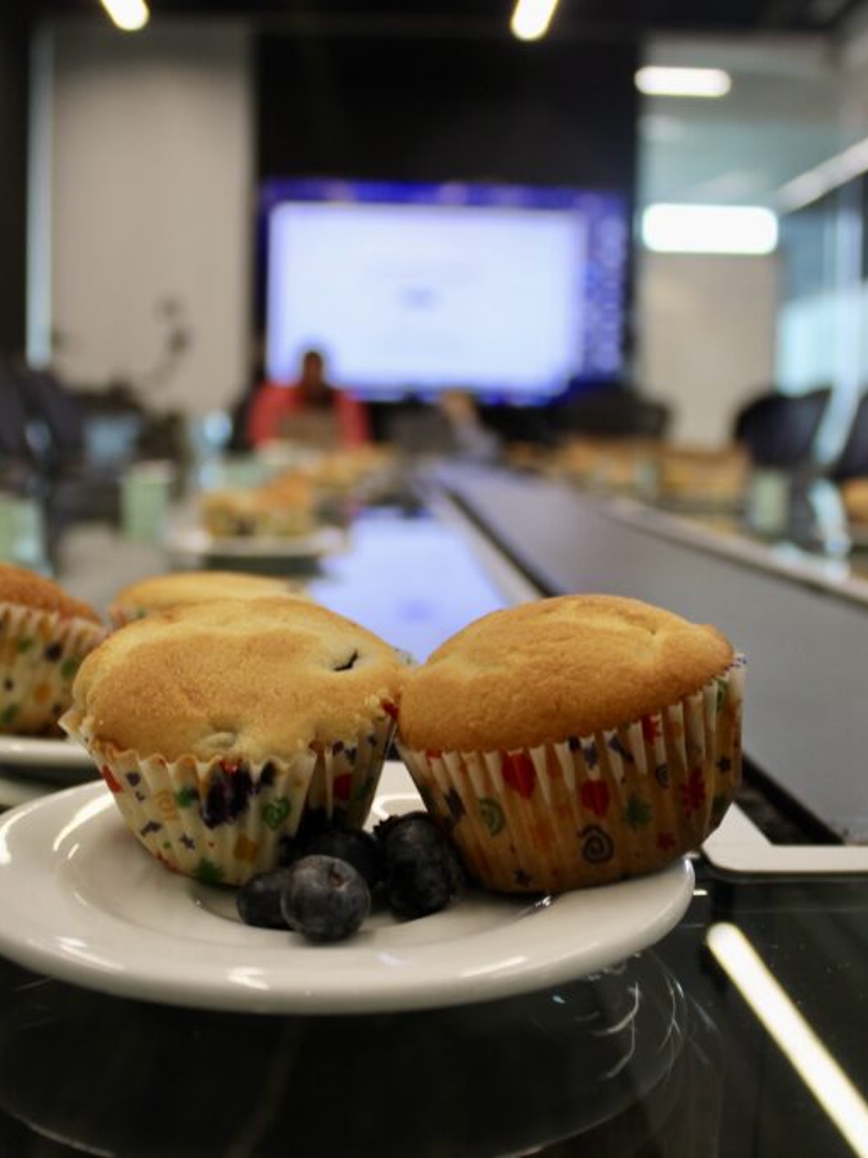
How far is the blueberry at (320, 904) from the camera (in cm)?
43.3
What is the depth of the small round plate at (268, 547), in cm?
169.6
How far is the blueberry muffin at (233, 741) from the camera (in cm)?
52.7
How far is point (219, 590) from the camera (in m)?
0.823
